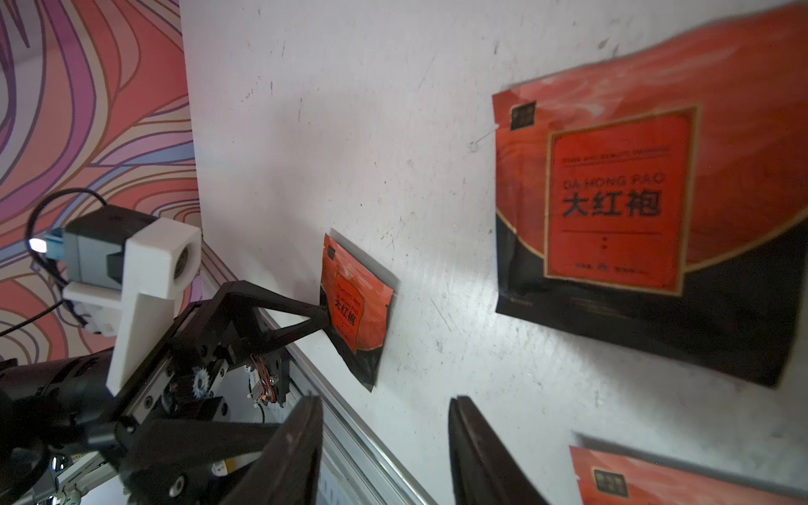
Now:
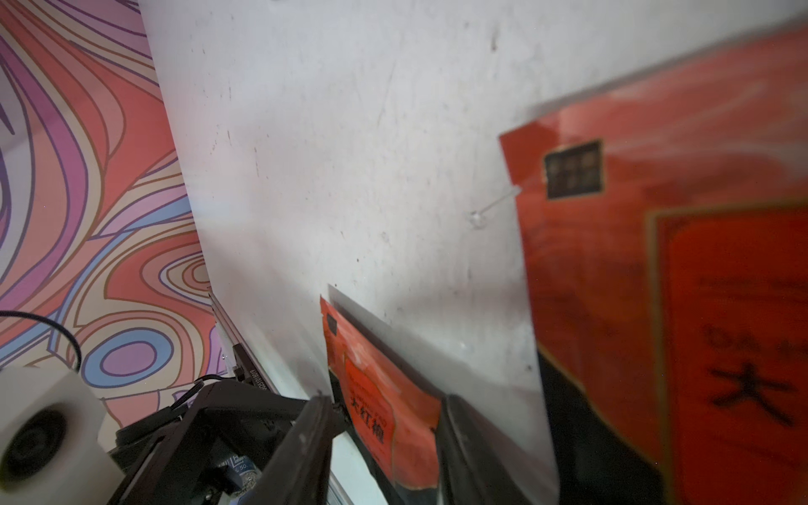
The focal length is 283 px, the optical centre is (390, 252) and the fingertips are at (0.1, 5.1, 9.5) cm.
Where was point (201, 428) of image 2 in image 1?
[226, 307]
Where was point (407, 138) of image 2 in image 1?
[437, 97]
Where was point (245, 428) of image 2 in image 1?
[255, 314]
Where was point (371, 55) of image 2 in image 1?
[422, 44]
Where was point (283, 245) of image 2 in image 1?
[312, 180]
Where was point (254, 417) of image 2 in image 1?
[265, 306]
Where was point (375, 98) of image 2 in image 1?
[419, 70]
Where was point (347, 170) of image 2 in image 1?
[389, 117]
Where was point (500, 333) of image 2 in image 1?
[477, 214]
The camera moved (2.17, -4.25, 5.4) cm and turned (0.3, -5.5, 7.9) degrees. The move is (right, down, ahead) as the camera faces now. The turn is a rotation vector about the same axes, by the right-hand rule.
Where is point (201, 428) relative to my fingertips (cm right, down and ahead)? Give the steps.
In image 1: (226, 307)
Lens distortion: small
Without the rotation = (226, 307) rotated by (-0.3, 5.5, -7.9) degrees = (269, 325)
Parallax in y = 325 − 428 = -103 px
Pixels from centre = 325 − 252 = 73 px
Depth = (focal length × move down − pixels from centre × move ahead) ÷ parallax = (283 × (-4.25) − 73 × 5.4) ÷ (-103) = (-1202.75 − 394.2) ÷ (-103) = -1596.95 ÷ (-103) = 15.5 cm
Right of the camera ≈ -10.4 cm
Down from the camera ≈ 9.0 cm
Offset = (right, down, depth) − fingertips = (-10.4, 9.0, 15.5) − (0.1, 5.1, 9.5) = (-10.5, 3.9, 6.0) cm
Between the fingers? no
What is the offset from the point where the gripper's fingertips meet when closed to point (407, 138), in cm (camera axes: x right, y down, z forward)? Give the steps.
In image 1: (437, 97)
Lens distortion: small, but non-square pixels can throw off triangulation
Estimated depth ≈ 8.3 cm
Right of the camera ≈ 0.5 cm
Down from the camera ≈ -3.1 cm
Offset = (right, down, depth) − fingertips = (0.5, -3.1, 8.3) − (0.1, 5.1, 9.5) = (0.4, -8.2, -1.2) cm
Between the fingers? no
